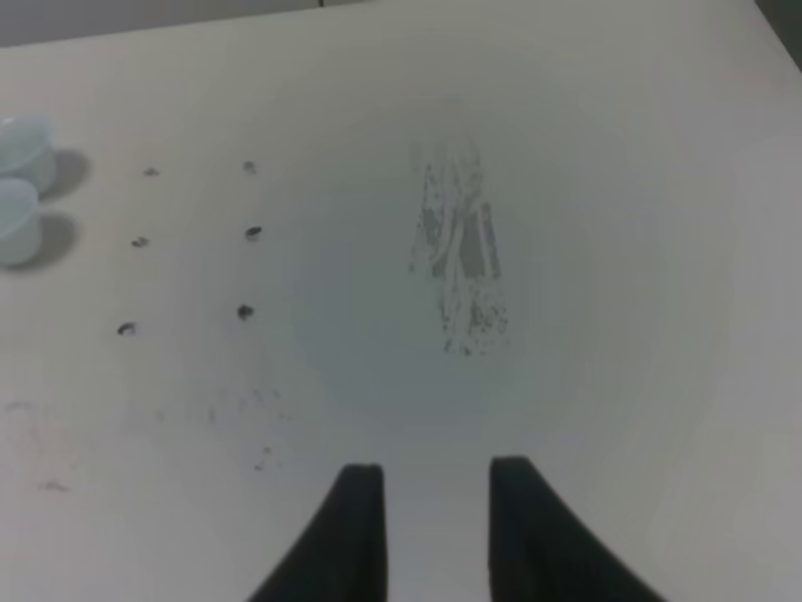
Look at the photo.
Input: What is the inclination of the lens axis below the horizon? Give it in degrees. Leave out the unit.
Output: 49
